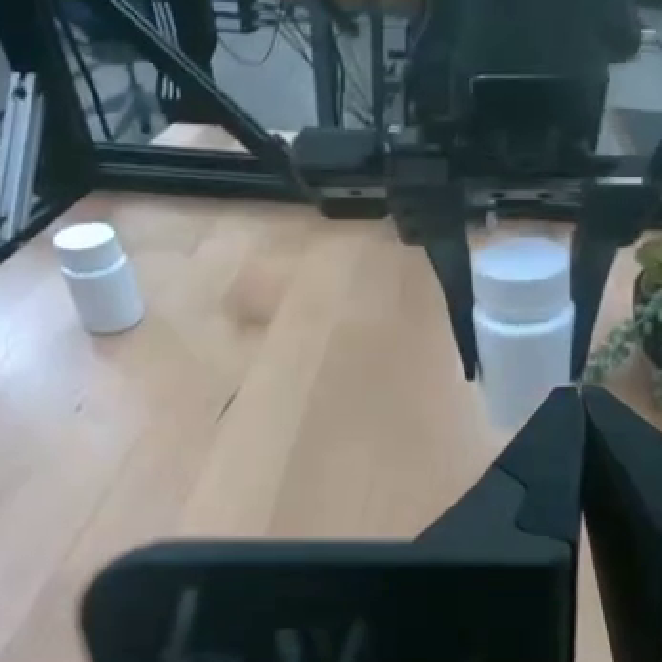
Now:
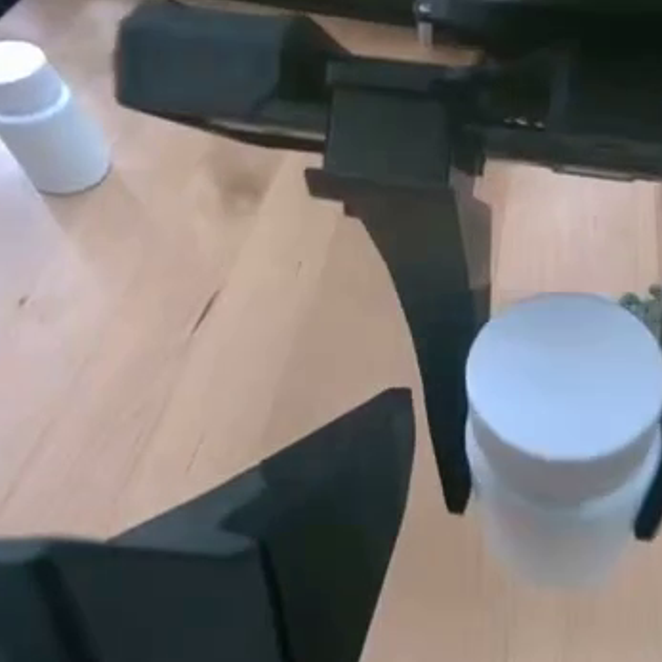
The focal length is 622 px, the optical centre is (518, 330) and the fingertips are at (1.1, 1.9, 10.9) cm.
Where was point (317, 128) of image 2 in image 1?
[382, 185]
